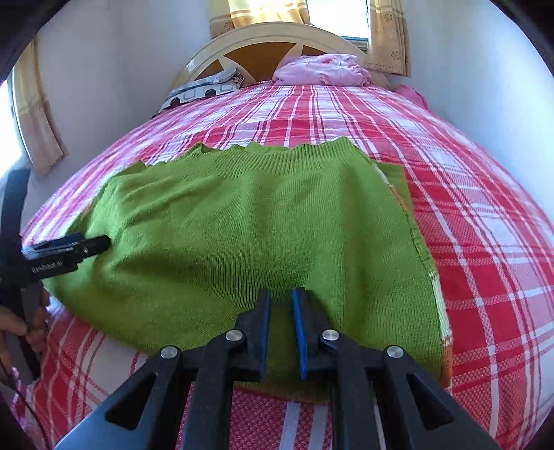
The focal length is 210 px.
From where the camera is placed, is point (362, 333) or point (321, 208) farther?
point (321, 208)

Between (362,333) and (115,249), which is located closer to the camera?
(362,333)

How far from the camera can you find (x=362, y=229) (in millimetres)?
115

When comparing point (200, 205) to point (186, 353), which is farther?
point (200, 205)

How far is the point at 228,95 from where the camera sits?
0.797 metres

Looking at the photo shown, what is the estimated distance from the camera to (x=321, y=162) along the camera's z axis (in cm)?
17.1

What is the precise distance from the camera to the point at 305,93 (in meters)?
0.583

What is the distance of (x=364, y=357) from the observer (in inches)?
2.54

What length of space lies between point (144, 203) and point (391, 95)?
904 mm

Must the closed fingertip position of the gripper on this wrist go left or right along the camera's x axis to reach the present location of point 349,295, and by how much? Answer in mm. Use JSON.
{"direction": "right", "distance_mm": 30}

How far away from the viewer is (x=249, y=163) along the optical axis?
7.06 inches

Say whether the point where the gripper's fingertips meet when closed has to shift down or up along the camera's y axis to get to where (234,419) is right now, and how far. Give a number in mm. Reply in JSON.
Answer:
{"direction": "down", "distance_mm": 36}

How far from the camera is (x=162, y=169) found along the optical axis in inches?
7.85

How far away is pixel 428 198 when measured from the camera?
154 mm

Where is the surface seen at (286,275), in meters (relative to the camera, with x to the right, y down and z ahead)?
(0.003, 0.015, 0.105)

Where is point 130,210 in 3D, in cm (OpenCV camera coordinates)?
(-11.5, -2.6, 13.8)

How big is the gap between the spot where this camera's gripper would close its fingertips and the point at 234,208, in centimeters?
6.6

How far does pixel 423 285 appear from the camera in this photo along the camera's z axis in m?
0.087

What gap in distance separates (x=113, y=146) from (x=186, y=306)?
0.886 m

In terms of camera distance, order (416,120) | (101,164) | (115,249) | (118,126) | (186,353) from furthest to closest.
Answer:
1. (118,126)
2. (101,164)
3. (416,120)
4. (115,249)
5. (186,353)

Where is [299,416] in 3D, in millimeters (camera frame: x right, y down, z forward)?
(8, 68, 66)

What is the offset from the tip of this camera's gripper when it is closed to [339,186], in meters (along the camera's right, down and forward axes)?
(0.038, -0.074, 0.005)

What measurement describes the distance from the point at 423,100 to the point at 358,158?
1323 millimetres

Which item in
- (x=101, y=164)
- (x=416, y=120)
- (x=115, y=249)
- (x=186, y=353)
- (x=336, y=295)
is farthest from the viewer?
(x=101, y=164)

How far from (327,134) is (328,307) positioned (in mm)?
247

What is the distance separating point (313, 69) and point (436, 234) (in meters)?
1.021

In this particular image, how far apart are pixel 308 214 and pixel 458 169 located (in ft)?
0.765
